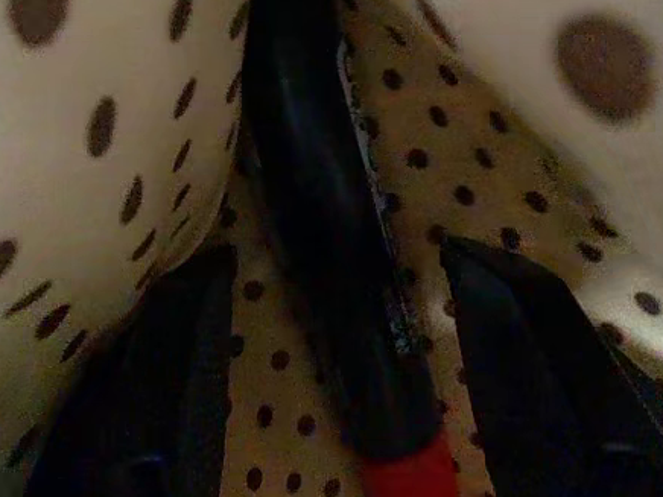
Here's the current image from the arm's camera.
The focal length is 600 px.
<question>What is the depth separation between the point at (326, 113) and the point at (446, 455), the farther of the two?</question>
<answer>Roughly 0.023 m</answer>
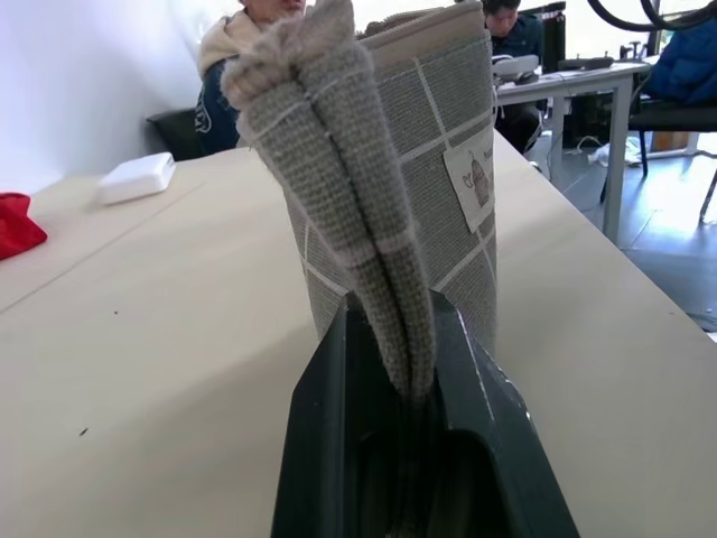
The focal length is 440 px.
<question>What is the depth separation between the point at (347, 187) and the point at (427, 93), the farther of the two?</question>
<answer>Roughly 0.053 m</answer>
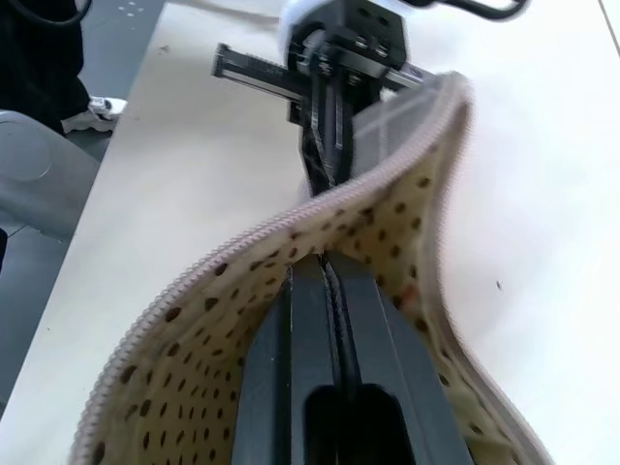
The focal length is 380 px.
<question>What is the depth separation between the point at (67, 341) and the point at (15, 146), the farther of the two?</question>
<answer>Roughly 0.158 m</answer>
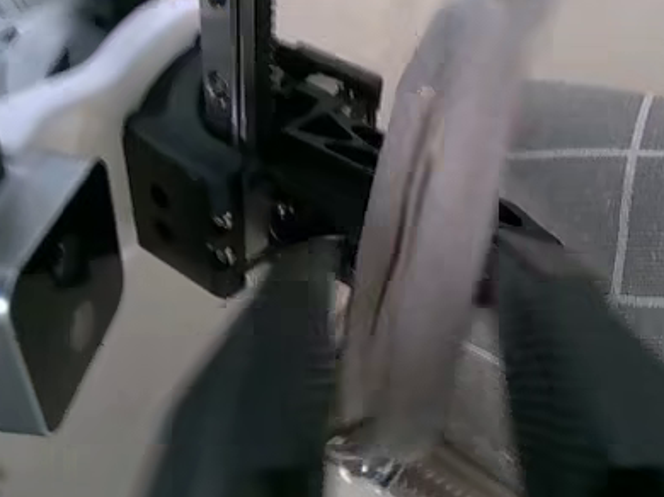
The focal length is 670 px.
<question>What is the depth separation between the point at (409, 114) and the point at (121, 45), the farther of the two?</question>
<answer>Roughly 0.051 m</answer>
